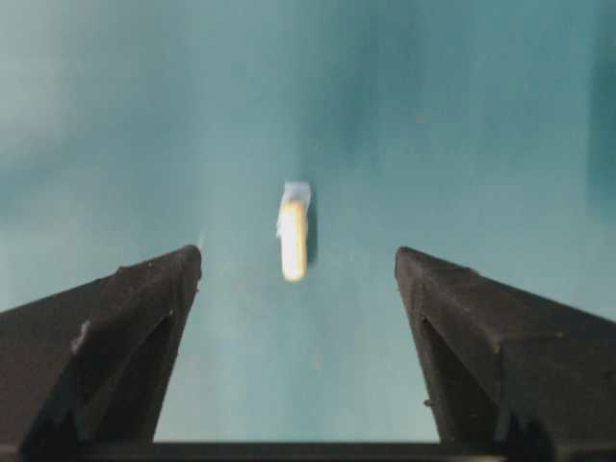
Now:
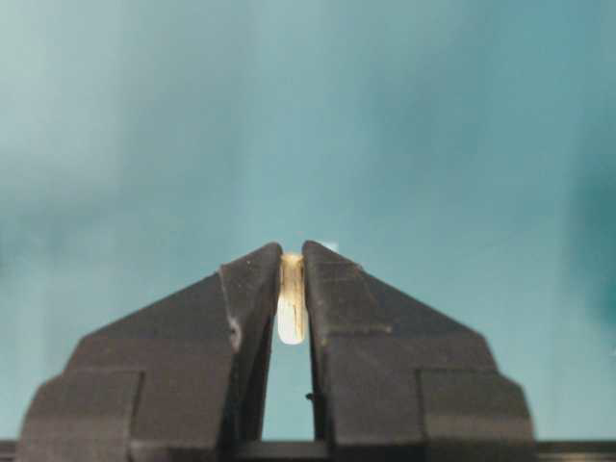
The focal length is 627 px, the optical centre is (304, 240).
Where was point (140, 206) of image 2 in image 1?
[100, 153]
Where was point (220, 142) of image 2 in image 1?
[177, 73]
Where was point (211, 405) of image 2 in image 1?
on the gripper
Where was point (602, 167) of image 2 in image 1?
out of view
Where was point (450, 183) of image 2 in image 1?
[447, 96]
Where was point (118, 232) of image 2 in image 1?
[83, 183]
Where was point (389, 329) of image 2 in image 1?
on the gripper
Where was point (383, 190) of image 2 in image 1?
[369, 111]
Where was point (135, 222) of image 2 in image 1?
[98, 171]
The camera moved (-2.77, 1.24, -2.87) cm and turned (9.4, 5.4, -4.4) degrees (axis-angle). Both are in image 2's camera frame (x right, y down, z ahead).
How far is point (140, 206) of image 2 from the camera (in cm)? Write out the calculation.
Match in image 1: (100, 153)
Lens distortion: small
With the camera's turn undone = (100, 153) rotated by (-9.4, -5.4, 4.4) degrees = (39, 237)
Parallax in x = 39 - 140 = -101 px
Pixels from centre = 39 - 304 = -265 px
Depth = (focal length * move right - pixels from centre * move ahead) / parallax = (627 * (-2.77) - (-265) * (-2.87)) / (-101) = (-1736.79 - 760.55) / (-101) = -2497.34 / (-101) = 24.7 cm
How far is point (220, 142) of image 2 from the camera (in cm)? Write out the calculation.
Match in image 1: (177, 73)
Lens distortion: small
With the camera's turn undone = (177, 73) rotated by (-9.4, -5.4, 4.4) degrees = (128, 166)
Parallax in x = 128 - 220 = -92 px
Pixels from centre = 128 - 304 = -176 px
Depth = (focal length * move right - pixels from centre * move ahead) / parallax = (627 * (-2.77) - (-176) * (-2.87)) / (-92) = (-1736.79 - 505.12) / (-92) = -2241.91 / (-92) = 24.4 cm
